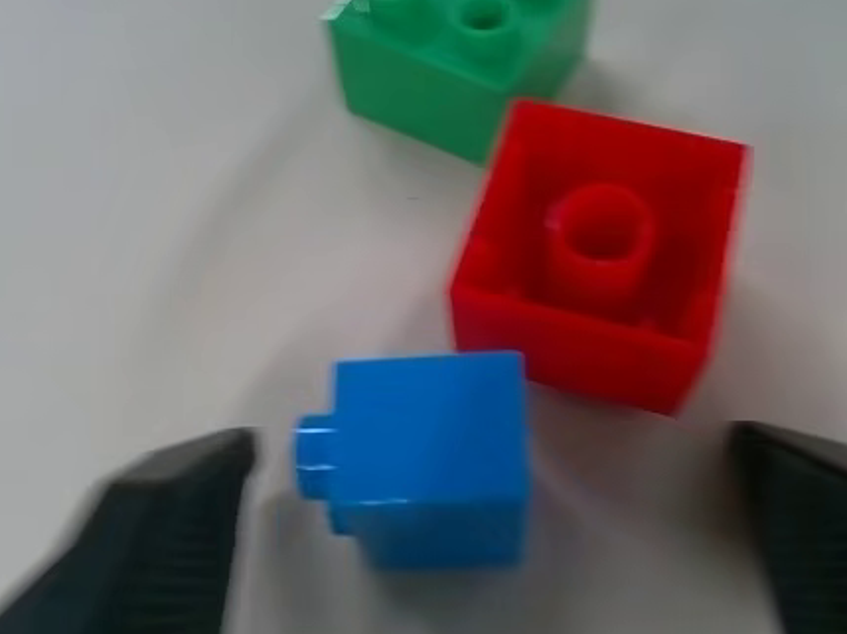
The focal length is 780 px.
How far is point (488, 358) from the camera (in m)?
0.09
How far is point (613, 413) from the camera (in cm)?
10.8
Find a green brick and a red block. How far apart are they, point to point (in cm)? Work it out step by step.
Green brick: pixel (466, 18), depth ≈ 11.3 cm
Red block: pixel (595, 259), depth ≈ 9.4 cm
Gap in the image plane ≈ 4.1 cm
Depth gap = 11.3 − 9.4 = 1.9 cm
Straight-line distance = √(gap in the image plane² + depth gap²) = √(4.1² + 1.9²) = 4.5 cm
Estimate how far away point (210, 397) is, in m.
0.12
